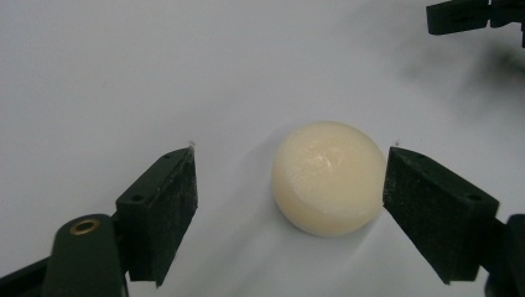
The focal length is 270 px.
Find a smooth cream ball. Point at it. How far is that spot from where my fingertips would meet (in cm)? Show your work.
Where the fingertips would meet: at (285, 166), depth ≈ 11.4 cm
Smooth cream ball: at (328, 168), depth ≈ 14.6 cm
Ahead = object depth − fingertip depth = 14.6 − 11.4 = 3.2 cm
Right of the fingertips ≈ 2.6 cm
Down from the fingertips ≈ 0.4 cm
Straight-line distance = √(ahead² + right² + down²) = √(3.2² + 2.6² + 0.4²) = 4.1 cm
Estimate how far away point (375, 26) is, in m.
0.283
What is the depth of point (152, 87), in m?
0.218
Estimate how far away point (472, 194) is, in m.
0.067
